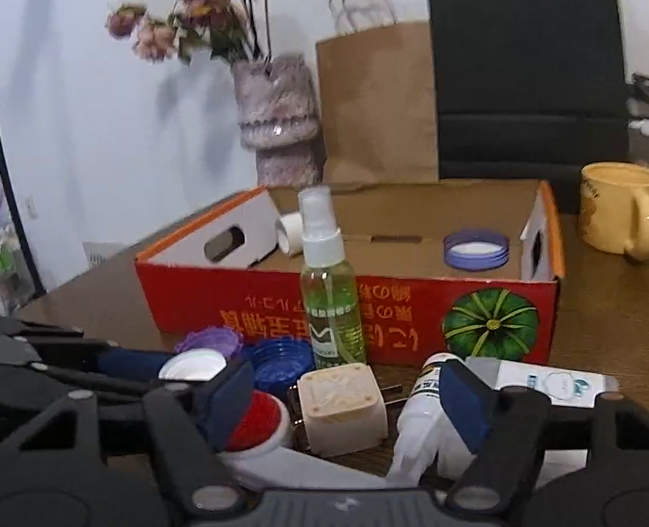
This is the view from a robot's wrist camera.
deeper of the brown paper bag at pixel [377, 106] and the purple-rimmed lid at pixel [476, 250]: the brown paper bag
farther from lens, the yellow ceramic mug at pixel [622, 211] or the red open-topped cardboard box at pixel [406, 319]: the yellow ceramic mug
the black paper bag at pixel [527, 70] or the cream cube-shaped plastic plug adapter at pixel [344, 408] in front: the cream cube-shaped plastic plug adapter
